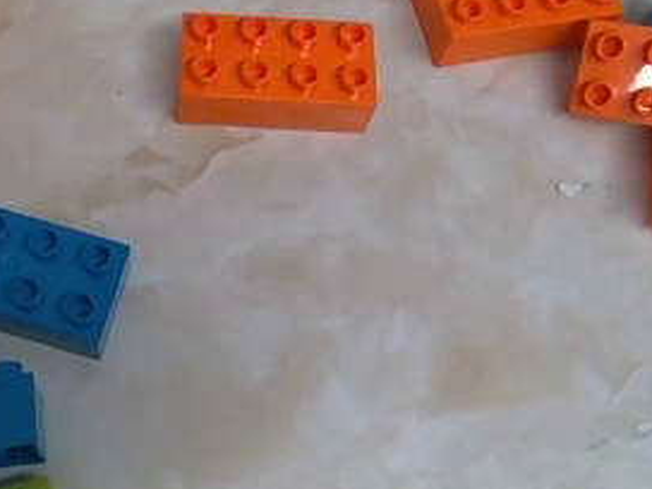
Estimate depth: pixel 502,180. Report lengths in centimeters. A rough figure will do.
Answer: 33 centimeters.
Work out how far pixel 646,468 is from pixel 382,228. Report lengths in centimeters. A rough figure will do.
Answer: 11 centimeters.
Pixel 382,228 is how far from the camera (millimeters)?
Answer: 311 millimeters.
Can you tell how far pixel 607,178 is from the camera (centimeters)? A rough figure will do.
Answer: 33 centimeters.
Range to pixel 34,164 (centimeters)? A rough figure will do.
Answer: 30 centimeters.
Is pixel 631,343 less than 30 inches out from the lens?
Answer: Yes.
